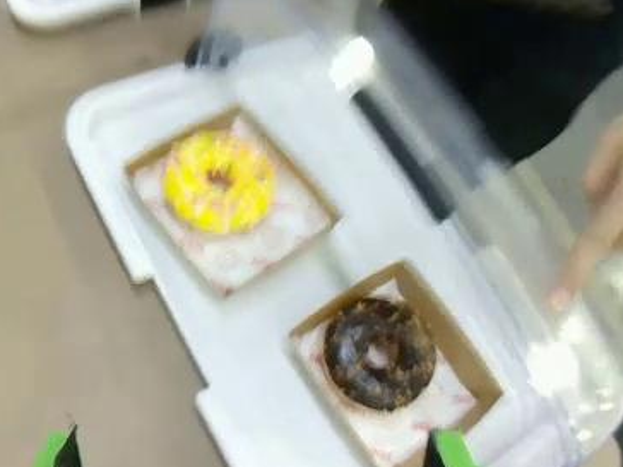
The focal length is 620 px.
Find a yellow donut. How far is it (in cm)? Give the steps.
Position in the image: (218, 175)
Edge pixels: (165, 183), (274, 183)
Span in the image = 274 - 165 = 109 px
Real span ≈ 9.1 cm
Distance = focal length * real span / span in the image = 620 * 9.1 / 109 = 51.8 cm
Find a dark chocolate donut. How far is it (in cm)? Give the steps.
Position in the image: (379, 346)
Edge pixels: (354, 303), (404, 404)
Span in the image = sqrt((404 - 354)^2 + (404 - 303)^2) = 113 px
Real span ≈ 8.7 cm
Distance = focal length * real span / span in the image = 620 * 8.7 / 113 = 47.7 cm
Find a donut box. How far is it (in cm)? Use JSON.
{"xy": [462, 392], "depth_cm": 49.5}
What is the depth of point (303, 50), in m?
0.59
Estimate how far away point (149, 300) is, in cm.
48.7
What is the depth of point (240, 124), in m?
0.54
